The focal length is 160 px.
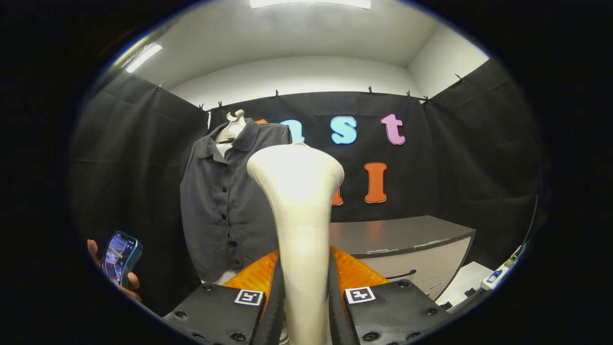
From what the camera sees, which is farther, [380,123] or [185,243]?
[380,123]

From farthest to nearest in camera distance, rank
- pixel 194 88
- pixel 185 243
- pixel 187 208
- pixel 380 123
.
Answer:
pixel 194 88
pixel 380 123
pixel 185 243
pixel 187 208

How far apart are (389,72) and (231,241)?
8.910 feet

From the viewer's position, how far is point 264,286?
72 millimetres

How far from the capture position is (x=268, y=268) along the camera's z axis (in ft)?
0.31

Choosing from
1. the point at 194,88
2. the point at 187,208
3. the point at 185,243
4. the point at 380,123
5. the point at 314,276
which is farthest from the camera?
the point at 194,88

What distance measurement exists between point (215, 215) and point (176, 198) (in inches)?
28.03

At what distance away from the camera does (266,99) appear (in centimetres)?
133.2

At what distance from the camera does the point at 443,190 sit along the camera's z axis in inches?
39.02

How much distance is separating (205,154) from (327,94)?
1.18 meters

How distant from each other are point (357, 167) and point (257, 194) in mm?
859

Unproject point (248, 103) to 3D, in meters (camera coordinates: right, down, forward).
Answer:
(-0.542, -0.743, 1.346)

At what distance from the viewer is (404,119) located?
117.5 cm

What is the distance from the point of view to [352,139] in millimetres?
1173

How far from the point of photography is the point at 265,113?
1275 millimetres

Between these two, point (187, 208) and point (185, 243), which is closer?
point (187, 208)

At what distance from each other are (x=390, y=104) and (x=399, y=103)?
0.393 ft

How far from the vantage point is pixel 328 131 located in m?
1.19

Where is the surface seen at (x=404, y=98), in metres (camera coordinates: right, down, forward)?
(0.936, -0.829, 1.217)

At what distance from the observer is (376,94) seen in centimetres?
124.3

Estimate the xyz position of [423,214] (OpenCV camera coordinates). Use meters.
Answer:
(0.951, 0.368, 1.038)

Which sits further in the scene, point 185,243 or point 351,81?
point 351,81

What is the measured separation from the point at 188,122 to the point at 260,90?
105.3 cm
